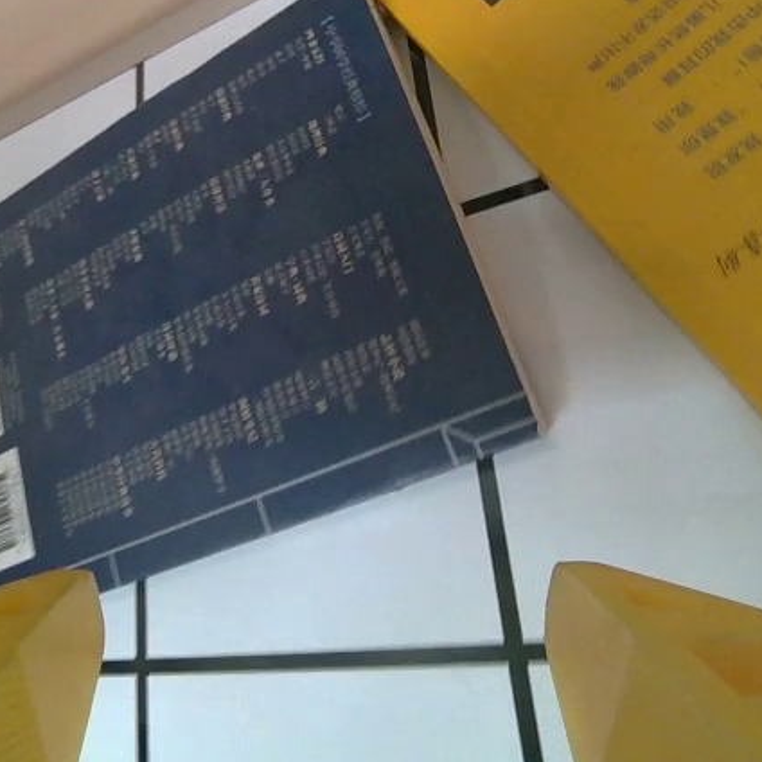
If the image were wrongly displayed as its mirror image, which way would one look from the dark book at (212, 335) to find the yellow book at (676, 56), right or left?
left
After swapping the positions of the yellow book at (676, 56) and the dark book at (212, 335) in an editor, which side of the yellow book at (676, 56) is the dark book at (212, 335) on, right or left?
right
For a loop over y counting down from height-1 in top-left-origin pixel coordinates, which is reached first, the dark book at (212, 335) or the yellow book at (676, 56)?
the dark book
